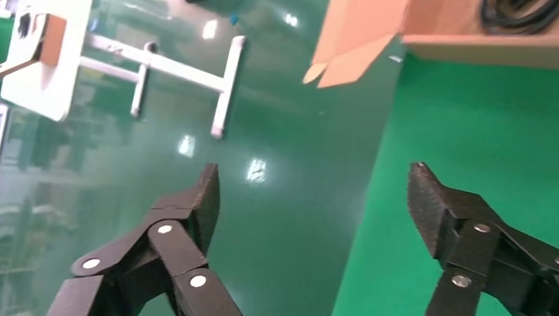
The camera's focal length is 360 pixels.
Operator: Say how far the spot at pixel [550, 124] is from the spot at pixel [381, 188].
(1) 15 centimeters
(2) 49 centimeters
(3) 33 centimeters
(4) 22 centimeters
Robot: (1) 15 centimeters
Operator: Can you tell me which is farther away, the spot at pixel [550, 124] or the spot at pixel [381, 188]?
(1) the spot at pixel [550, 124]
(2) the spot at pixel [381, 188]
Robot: (2) the spot at pixel [381, 188]
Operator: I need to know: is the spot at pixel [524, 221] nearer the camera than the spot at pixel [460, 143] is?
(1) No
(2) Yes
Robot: (2) Yes
